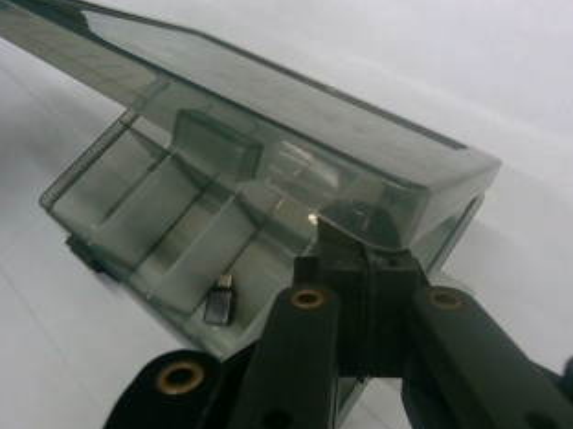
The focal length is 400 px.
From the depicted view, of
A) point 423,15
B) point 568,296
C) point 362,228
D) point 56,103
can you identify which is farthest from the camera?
point 56,103

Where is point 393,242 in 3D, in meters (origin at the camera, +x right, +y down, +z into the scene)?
(0.023, 0.006, 0.085)

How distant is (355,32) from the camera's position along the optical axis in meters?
0.29

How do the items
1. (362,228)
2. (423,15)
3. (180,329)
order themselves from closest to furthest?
(362,228) < (180,329) < (423,15)

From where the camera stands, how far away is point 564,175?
0.675 ft

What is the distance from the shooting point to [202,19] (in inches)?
13.08

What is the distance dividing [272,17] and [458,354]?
0.31 meters

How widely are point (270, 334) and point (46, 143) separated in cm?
31.1

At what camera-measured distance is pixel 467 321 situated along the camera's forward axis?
65mm

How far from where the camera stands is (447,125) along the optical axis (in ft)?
0.77

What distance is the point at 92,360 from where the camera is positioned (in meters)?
0.23

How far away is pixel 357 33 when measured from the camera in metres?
0.29

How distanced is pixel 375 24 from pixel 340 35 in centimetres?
2.6

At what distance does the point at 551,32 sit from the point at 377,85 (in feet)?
0.39

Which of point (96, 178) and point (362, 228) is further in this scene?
point (96, 178)

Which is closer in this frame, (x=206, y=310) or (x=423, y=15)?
(x=206, y=310)

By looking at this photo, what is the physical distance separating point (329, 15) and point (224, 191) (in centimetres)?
16.2

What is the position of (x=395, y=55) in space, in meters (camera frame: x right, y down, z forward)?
(0.075, -0.109, 0.268)

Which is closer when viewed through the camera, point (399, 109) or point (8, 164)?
point (399, 109)

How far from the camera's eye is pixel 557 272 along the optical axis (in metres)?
0.19

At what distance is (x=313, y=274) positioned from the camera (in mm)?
88

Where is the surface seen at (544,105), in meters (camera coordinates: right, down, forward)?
(0.154, -0.065, 0.226)

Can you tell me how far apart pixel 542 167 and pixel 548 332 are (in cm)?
9.0
